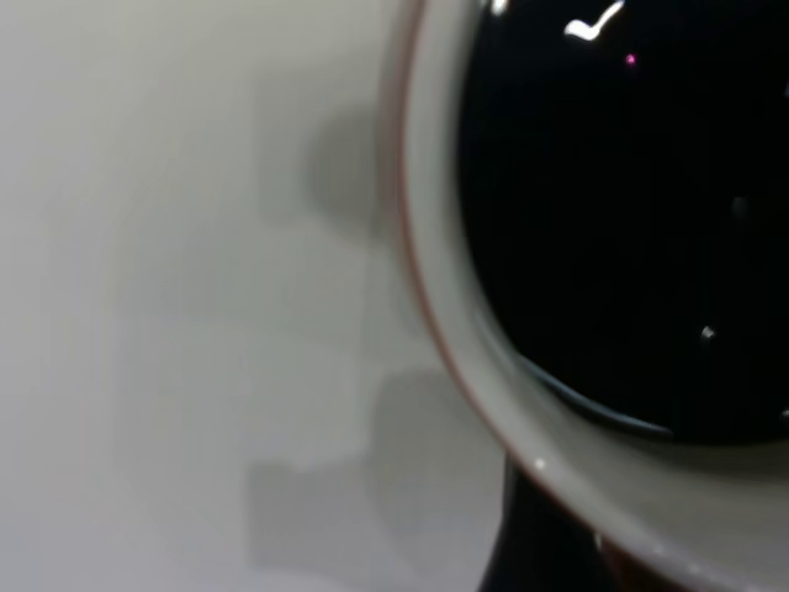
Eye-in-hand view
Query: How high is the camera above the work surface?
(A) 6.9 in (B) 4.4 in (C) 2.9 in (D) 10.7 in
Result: (A) 6.9 in
